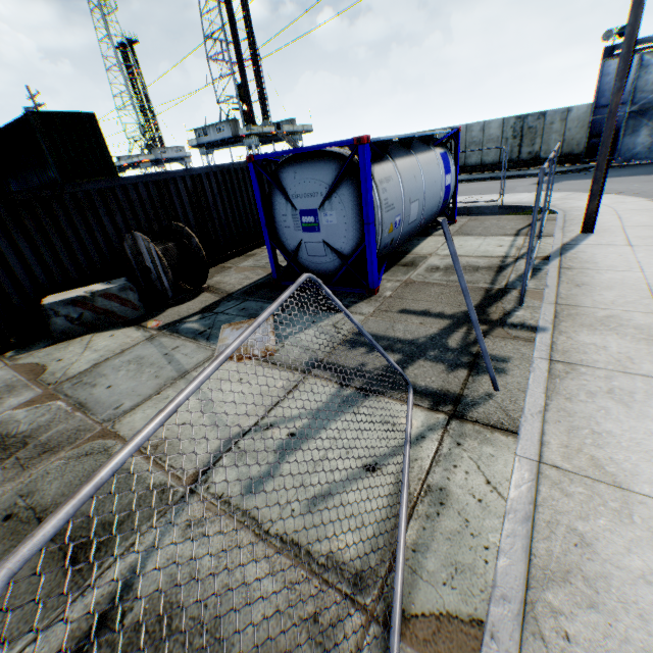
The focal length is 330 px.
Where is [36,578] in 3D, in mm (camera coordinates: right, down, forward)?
(-2454, 2126, 2760)

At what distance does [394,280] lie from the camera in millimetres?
7715

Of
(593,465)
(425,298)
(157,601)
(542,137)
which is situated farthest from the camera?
(542,137)

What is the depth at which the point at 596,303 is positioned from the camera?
5.51 m

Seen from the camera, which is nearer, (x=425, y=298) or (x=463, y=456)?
(x=463, y=456)

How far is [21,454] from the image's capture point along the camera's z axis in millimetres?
4129

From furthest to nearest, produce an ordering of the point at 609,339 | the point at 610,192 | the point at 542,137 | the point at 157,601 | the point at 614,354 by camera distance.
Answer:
1. the point at 542,137
2. the point at 610,192
3. the point at 609,339
4. the point at 614,354
5. the point at 157,601

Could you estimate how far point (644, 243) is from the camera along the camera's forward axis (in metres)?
7.64

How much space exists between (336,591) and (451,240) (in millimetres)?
3121

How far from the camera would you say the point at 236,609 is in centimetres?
153

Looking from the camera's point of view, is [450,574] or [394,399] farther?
[394,399]

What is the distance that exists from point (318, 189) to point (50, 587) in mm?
6755

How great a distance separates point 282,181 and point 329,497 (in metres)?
6.46

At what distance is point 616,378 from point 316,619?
4161mm

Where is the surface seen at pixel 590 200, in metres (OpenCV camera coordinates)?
(6.83, -3.26, 8.45)

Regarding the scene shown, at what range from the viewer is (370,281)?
23.0 ft

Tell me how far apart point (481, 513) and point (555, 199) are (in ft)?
48.2

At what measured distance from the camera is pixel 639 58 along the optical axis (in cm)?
1839

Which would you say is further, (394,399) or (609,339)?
(609,339)

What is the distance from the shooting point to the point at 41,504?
342 cm

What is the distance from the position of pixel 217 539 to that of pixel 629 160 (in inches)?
1152

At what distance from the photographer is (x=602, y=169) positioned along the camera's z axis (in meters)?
8.09

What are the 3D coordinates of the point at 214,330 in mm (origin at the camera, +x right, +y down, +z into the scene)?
(-2262, 72, 6609)
